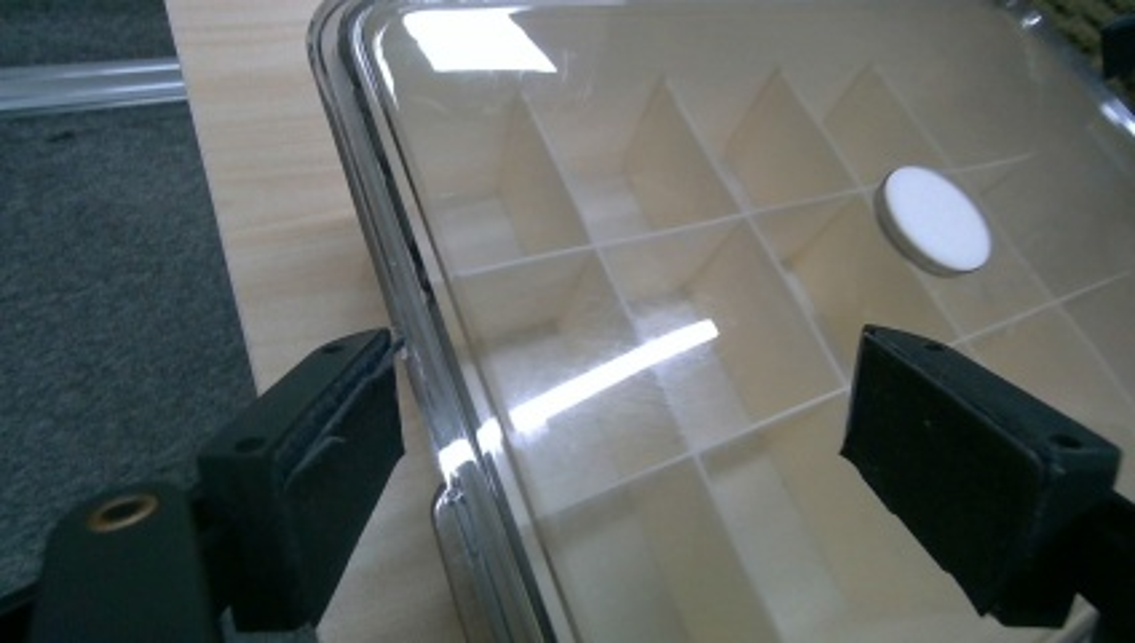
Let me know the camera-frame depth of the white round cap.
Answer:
16.1 centimetres
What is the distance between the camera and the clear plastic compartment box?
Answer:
18.6 centimetres
